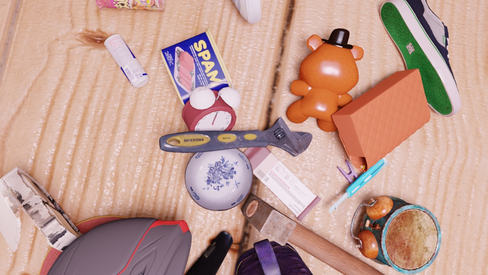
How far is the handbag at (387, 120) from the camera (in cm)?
60.6
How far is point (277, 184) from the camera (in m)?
0.619
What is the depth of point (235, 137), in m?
0.572
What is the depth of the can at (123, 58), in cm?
61.5
